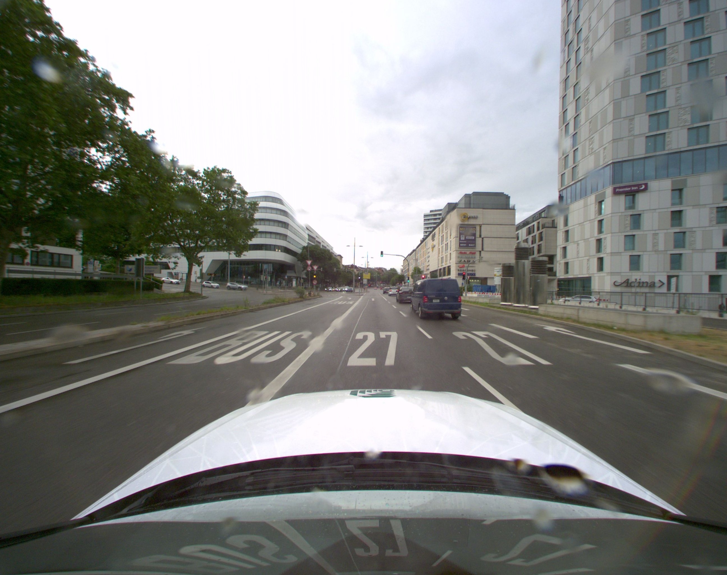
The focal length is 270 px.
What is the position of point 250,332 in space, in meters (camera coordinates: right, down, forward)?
(-4.07, 1.57, 9.35)

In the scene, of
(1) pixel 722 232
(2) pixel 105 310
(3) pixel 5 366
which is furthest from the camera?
(1) pixel 722 232

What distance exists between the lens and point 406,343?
24.5 feet

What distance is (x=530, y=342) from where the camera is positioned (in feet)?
24.2

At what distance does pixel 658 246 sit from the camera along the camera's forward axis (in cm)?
3743

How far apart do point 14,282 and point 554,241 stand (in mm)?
86409

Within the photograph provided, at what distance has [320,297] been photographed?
1575 inches

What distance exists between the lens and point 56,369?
5.10 metres

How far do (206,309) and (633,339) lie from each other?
682 inches

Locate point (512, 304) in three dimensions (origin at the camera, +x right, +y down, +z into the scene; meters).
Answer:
(10.04, 1.28, 18.93)

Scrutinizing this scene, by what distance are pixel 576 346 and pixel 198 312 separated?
15.7 m

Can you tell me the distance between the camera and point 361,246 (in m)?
72.3

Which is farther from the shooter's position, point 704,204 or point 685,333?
point 704,204

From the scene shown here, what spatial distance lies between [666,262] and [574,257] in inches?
456

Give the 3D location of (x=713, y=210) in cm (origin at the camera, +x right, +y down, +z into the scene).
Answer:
(4443, -962, 3506)

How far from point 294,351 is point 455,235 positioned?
6648cm

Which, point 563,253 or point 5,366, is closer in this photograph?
point 5,366

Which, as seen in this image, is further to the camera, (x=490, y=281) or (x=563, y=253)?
(x=490, y=281)

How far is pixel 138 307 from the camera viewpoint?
72.4 ft

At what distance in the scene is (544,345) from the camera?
23.0 ft

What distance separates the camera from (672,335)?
7.87 meters

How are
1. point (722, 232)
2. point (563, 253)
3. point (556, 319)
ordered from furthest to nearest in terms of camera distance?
point (563, 253) → point (722, 232) → point (556, 319)

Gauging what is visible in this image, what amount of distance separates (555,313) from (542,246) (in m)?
67.0
